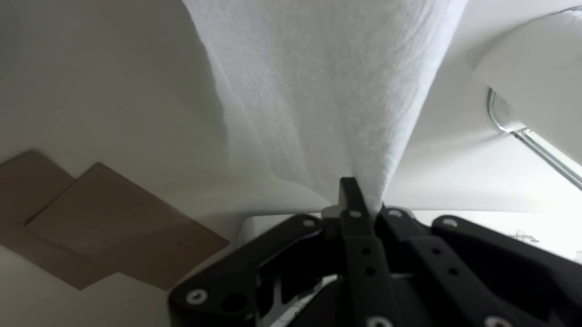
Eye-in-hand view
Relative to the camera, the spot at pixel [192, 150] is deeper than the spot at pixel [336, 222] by 6.2 inches.
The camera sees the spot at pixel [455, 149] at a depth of 13.6 inches.
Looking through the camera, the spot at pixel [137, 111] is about 10.1 inches away.
